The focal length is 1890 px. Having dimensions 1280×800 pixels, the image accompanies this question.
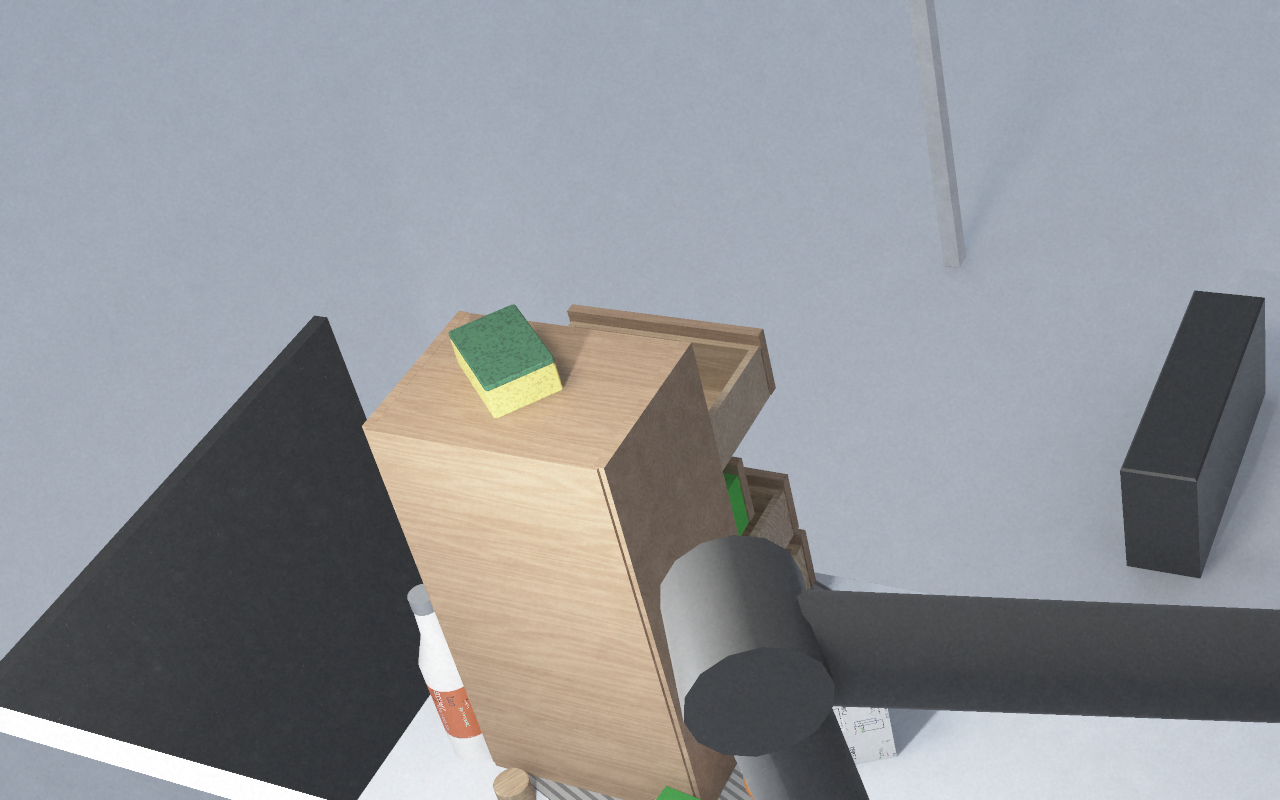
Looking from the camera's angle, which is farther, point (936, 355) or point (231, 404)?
point (231, 404)

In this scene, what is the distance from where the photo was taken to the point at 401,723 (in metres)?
2.556

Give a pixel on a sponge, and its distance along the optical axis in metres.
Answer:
(505, 361), 1.726 metres

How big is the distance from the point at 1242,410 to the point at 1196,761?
5.523ft

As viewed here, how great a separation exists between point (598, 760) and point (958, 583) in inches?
61.92

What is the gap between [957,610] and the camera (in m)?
1.327

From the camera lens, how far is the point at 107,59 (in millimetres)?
5927

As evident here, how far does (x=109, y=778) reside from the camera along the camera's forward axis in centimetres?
137.0

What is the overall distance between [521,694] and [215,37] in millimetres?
4374

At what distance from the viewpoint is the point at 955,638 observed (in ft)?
4.305

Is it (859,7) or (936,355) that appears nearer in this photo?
(936,355)

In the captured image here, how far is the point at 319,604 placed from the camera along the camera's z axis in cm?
235.8

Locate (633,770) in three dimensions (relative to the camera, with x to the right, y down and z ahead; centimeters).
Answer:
(-0.7, 37.9, 192.8)

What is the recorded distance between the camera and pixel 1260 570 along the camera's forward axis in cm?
326.6

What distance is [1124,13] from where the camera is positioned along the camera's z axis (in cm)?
483.1

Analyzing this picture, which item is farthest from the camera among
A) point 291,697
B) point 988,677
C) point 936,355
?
point 936,355

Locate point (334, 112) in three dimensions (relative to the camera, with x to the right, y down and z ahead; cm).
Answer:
(-86.2, -81.2, 532.4)

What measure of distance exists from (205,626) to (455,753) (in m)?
0.339
